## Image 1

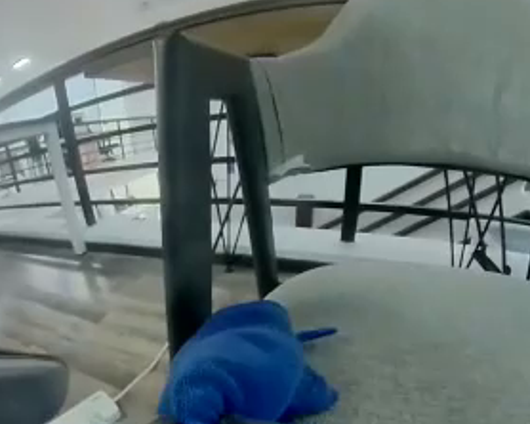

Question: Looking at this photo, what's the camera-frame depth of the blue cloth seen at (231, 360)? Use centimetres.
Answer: 10.5 centimetres

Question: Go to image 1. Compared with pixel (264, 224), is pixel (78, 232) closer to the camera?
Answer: No

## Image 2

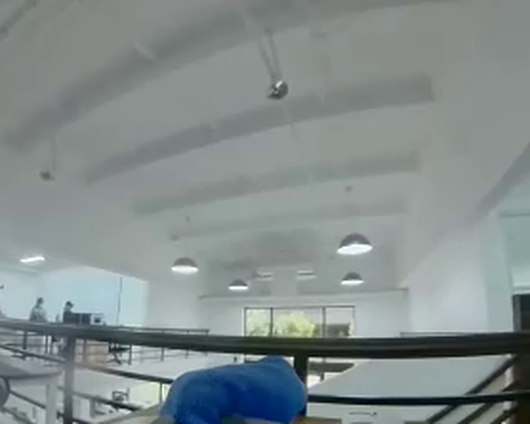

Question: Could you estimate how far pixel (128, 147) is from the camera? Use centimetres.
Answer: 406.7 centimetres

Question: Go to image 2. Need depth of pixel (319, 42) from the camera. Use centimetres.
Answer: 287.5 centimetres

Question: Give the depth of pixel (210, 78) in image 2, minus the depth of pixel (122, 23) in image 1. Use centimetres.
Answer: -144.4 centimetres

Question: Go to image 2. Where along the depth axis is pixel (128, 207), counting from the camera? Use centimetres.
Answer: 540.1 centimetres

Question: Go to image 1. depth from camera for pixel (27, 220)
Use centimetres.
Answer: 170.1 centimetres

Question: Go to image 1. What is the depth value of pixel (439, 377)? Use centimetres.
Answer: 14.4 centimetres

